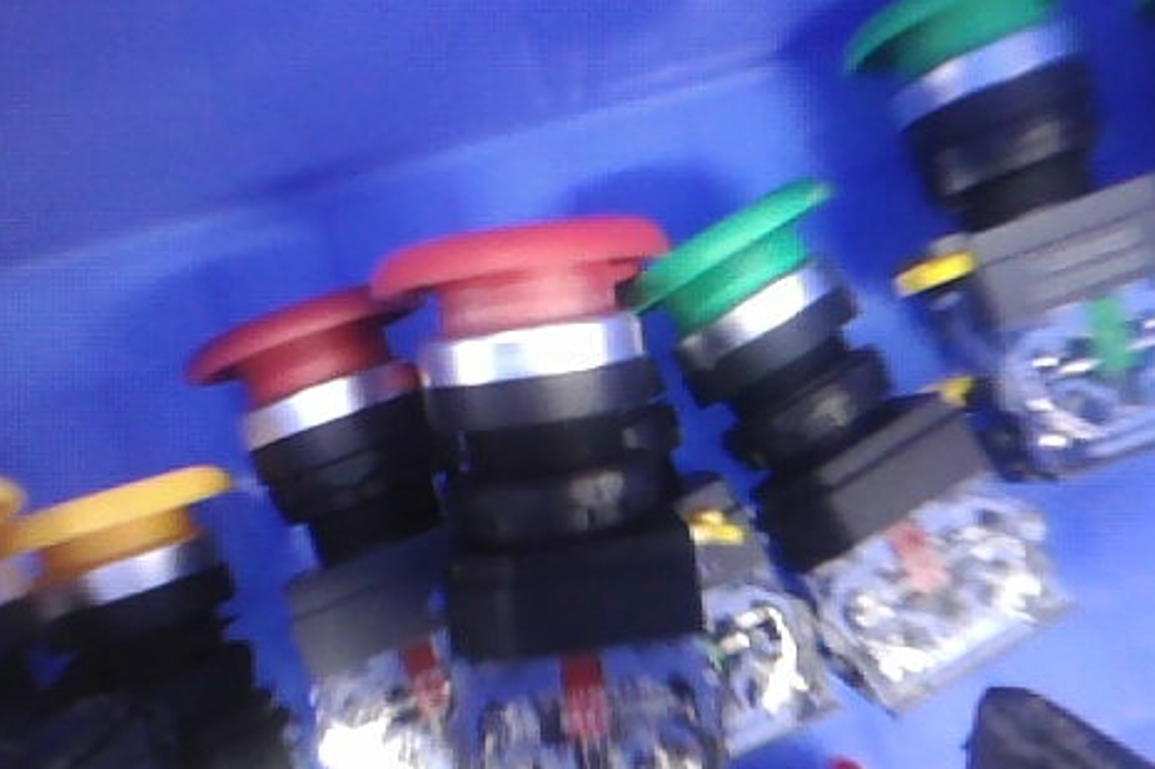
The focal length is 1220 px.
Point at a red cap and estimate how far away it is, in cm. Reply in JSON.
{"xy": [538, 274], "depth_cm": 14.0}
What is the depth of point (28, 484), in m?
0.19
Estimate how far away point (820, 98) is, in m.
0.20
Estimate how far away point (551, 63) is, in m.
0.18
